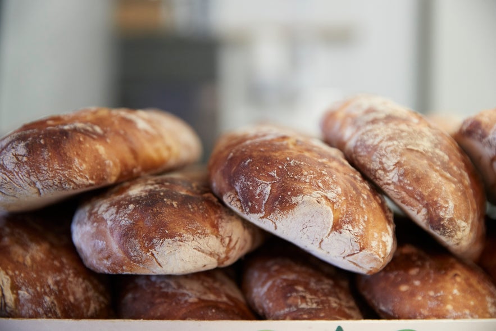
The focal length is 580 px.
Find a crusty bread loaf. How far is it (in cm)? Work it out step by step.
Pixel: (161, 227)
Edge pixels: (72, 227), (259, 229)
Apparent size = sqrt((259 - 72)**2 + (229 - 227)**2) = 187 px
Actual size ~ 15.0 cm
Depth = focal length * actual size / apparent size = 580 * 15.0 / 187 = 46.5 cm
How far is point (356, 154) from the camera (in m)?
0.484
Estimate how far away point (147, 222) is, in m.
0.457
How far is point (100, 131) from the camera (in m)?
0.495
